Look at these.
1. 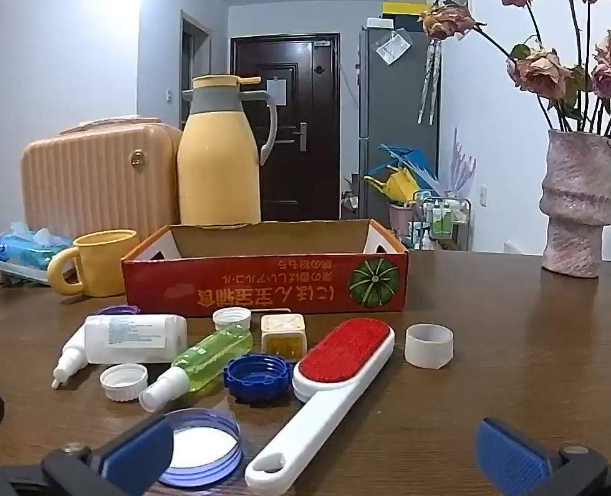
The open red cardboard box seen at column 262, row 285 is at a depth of 521 mm.
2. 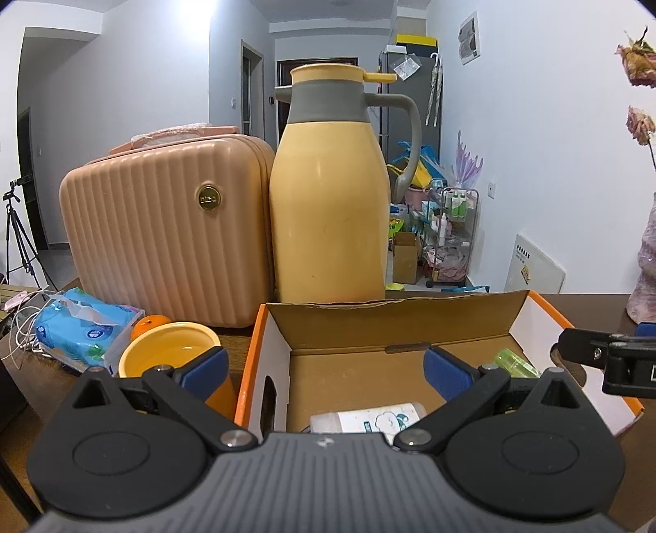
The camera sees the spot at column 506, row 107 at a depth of 1245 mm.
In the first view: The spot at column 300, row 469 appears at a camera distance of 250 mm.
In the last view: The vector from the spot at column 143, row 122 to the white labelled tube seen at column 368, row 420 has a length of 3030 mm.
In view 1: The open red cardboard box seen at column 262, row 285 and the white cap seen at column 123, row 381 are 206 mm apart.
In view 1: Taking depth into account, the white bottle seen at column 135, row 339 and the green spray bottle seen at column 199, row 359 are 59 mm apart.
